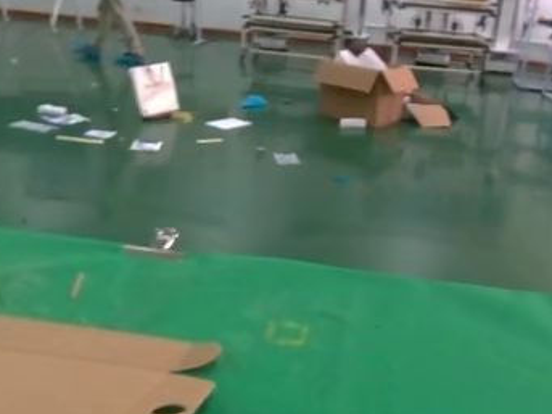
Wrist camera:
Q1. Find out if the surface at (549, 58) is farther than 9.2 m from the camera
(Y/N)
A1. N.

Q2. I want to know how far the surface at (367, 308) is from the camera. Measure in metres. Leave out the unit.
A2. 0.7

Q3. the surface at (353, 194) vs the surface at (456, 95), which is further away
A3. surface at (456, 95)

Q4. Straight-line distance, the surface at (353, 194) to the surface at (81, 103) in metres? Leave out the unit.
A4. 2.2

Q5. Need depth of the surface at (81, 103) from the camera. Measure in metres. Leave out the unit.
A5. 4.4

Q6. Kindly provide the distance between the surface at (456, 95) and the surface at (367, 308). Measure in metres. Leave out the unit.
A6. 4.8

Q7. Give an estimate of the distance between the surface at (549, 58) and the surface at (378, 147). Measure in metres. Leave out the unit.
A7. 2.7

Q8. What's the depth to the surface at (494, 171) in metres? Leave out the unit.
A8. 3.5

